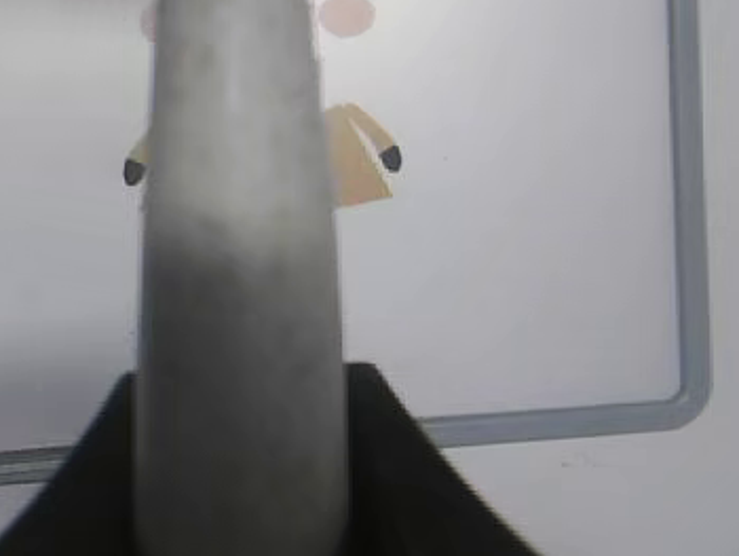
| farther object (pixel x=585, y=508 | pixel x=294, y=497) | pixel x=585, y=508 |
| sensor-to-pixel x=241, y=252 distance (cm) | 8.5 |
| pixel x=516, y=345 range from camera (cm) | 26.6 |
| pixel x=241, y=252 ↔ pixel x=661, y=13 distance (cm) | 20.7 |
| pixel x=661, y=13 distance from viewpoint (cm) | 26.4 |
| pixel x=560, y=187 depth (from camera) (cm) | 26.4 |
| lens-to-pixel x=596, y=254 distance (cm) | 26.7 |
